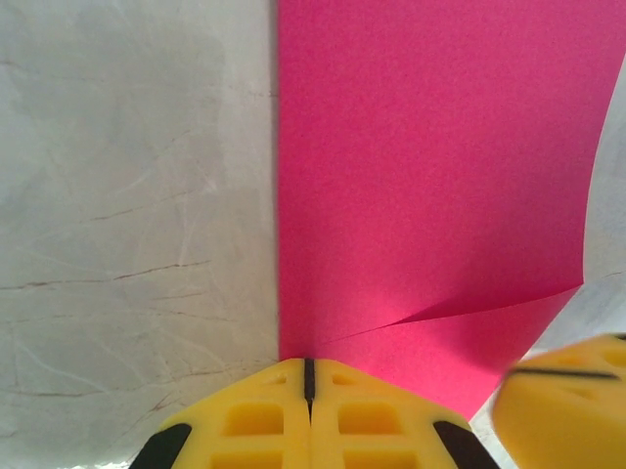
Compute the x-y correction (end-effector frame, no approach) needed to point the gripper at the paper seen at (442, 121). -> 1.2 inches to the right / 2.3 inches up
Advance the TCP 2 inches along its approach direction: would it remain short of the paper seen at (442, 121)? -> no
